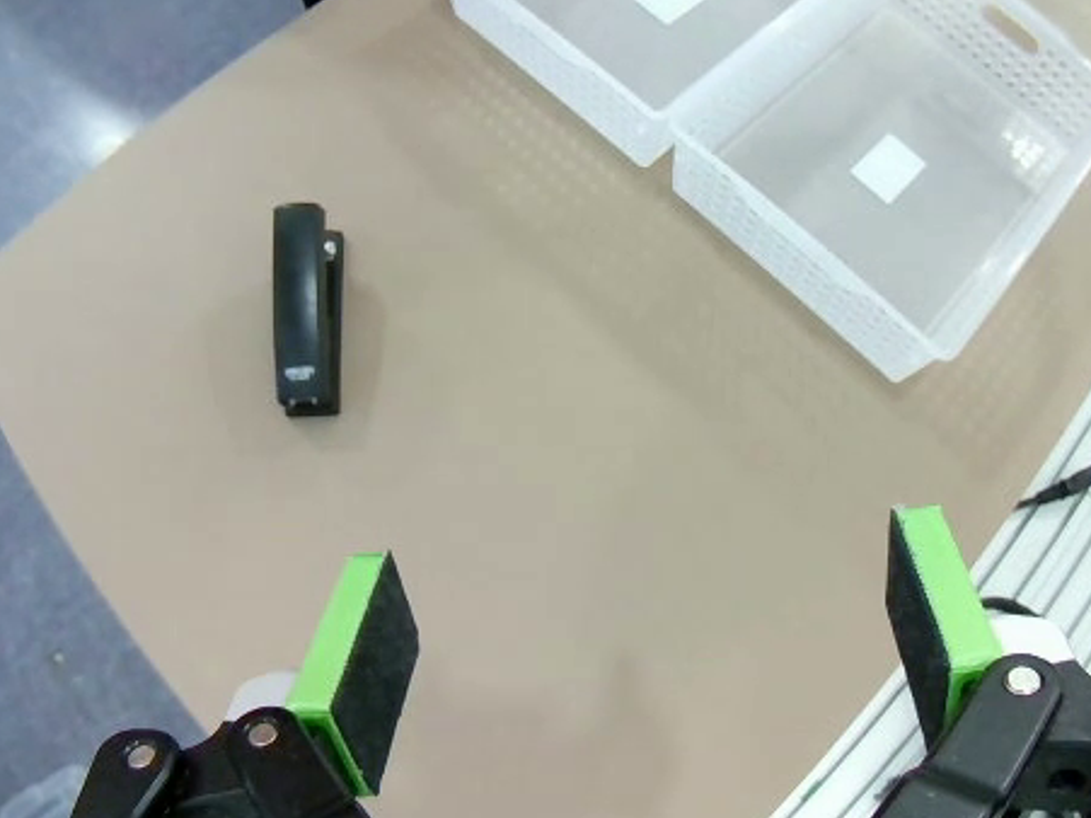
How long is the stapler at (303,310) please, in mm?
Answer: Approximately 119 mm
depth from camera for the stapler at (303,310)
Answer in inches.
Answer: Approximately 18.5 in
